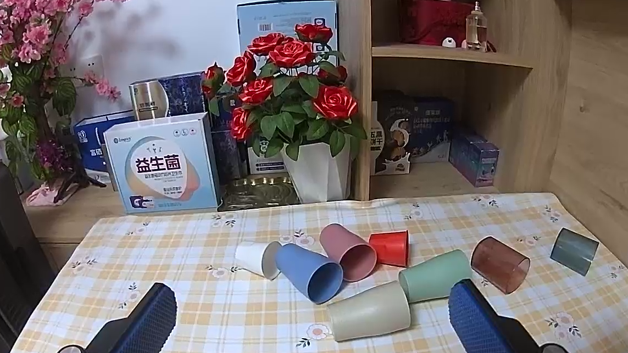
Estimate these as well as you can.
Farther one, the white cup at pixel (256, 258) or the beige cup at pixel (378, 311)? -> The white cup is further away.
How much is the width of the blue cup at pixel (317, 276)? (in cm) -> About 6.5 cm, judging by the image.
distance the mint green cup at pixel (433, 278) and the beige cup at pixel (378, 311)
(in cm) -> Approximately 11.4 cm.
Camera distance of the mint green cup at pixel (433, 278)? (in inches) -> Approximately 18.8 in.
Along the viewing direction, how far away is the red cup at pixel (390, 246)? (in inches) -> I'd estimate 22.1 in.
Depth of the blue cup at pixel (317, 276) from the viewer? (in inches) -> 21.0 in.
